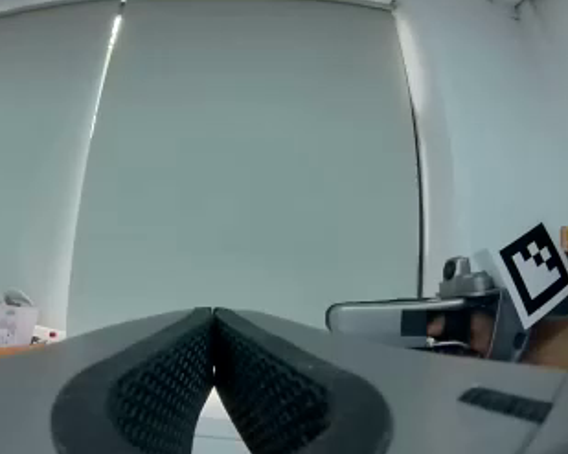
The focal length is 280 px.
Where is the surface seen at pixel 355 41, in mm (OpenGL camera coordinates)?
(468, 1042, -1420)

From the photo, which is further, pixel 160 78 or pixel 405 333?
pixel 160 78

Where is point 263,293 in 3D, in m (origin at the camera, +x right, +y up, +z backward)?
(-0.086, -0.302, -1.287)

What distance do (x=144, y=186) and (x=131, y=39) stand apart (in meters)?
0.89

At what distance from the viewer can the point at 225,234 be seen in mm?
1259

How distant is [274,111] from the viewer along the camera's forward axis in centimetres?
131.5

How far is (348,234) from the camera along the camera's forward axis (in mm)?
1370

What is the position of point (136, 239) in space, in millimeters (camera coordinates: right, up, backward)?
(-670, -80, -1179)

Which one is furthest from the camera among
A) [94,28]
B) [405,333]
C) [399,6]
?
[399,6]

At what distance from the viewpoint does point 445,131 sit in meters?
1.36

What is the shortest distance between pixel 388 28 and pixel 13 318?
106.91 inches

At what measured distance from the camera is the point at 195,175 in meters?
1.24

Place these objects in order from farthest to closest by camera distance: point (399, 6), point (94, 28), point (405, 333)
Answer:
point (399, 6) > point (94, 28) > point (405, 333)

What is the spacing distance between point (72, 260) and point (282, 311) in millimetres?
1031

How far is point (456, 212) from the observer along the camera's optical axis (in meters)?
1.36

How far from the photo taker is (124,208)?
1.17 m

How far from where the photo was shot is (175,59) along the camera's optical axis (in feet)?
4.01

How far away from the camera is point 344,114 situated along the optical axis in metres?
1.39

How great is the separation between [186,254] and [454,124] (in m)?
1.49

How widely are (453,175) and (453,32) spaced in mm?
872

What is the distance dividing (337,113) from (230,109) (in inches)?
21.62

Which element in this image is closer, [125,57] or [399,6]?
[125,57]
